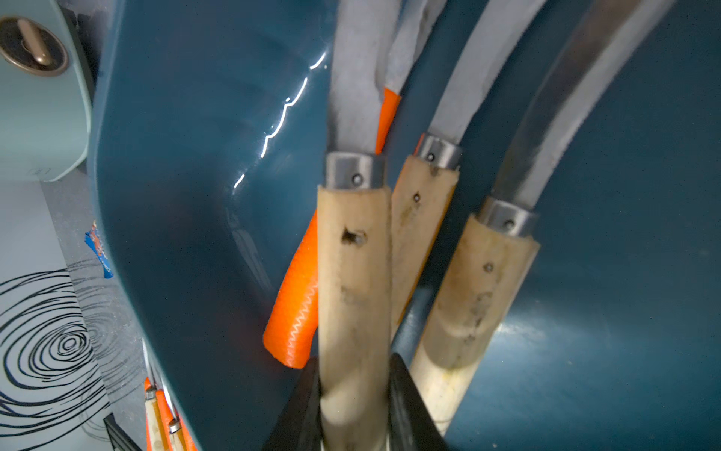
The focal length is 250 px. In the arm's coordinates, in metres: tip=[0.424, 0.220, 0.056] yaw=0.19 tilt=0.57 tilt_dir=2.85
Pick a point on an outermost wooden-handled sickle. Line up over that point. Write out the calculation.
Outermost wooden-handled sickle: at (497, 249)
Where the gripper would land: (355, 369)
Gap right in the picture ≈ 0.041 m
Gap up in the picture ≈ 0.046 m
Picture right, in the arm's axes = (cos(yaw), sin(yaw)) = (cos(0.19), sin(0.19)) = (0.982, 0.189)
Picture up, in the arm's axes = (-sin(yaw), cos(yaw)) = (-0.189, 0.982)
Move = gap right × picture right + gap up × picture up = 0.041 × (0.982, 0.189) + 0.046 × (-0.189, 0.982) = (0.032, 0.053) m
New position = tip + move = (0.424, 0.220) + (0.032, 0.053) = (0.456, 0.273) m
Distance to move = √(0.032² + 0.053²) = 0.062 m
Lined up already (within 0.02 m)? 0.062 ≥ 0.02, so no
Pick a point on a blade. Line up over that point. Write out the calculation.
Blade: at (617, 24)
Where the gripper would land: (355, 369)
Gap right in the picture ≈ 0.061 m
Gap up in the picture ≈ 0.102 m
Picture right, in the arm's axes = (cos(yaw), sin(yaw)) = (cos(0.19), sin(0.19)) = (0.982, 0.189)
Picture up, in the arm's axes = (-sin(yaw), cos(yaw)) = (-0.189, 0.982)
Move = gap right × picture right + gap up × picture up = 0.061 × (0.982, 0.189) + 0.102 × (-0.189, 0.982) = (0.041, 0.112) m
New position = tip + move = (0.424, 0.220) + (0.041, 0.112) = (0.465, 0.332) m
Distance to move = √(0.041² + 0.112²) = 0.119 m
Lined up already (within 0.02 m)? 0.119 ≥ 0.02, so no
